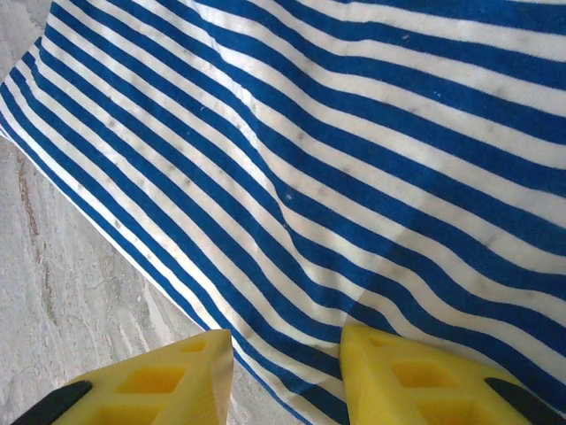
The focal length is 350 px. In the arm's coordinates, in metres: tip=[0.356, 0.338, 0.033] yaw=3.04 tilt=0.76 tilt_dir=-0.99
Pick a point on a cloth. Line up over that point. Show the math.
Cloth: at (309, 167)
Going straight down, the gripper lands at: (295, 340)
Offset right in the image ≈ 0.008 m
Offset up in the image ≈ 0.047 m
Image right, in the arm's axes = (cos(yaw), sin(yaw)) = (cos(3.04), sin(3.04)) = (-0.995, 0.101)
Image up, in the arm's axes = (-sin(yaw), cos(yaw)) = (-0.101, -0.995)
Move = offset right * image right + offset up * image up = 0.008 * (-0.995, 0.101) + 0.047 * (-0.101, -0.995) = (-0.013, -0.046) m
Goal = tip + move = (0.356, 0.338) + (-0.013, -0.046) = (0.343, 0.292) m
Length of the move = sqrt((-0.013)^2 + (-0.046)^2) = 0.048 m
Already lined up (within 0.02 m)? 0.048 >= 0.02, so no
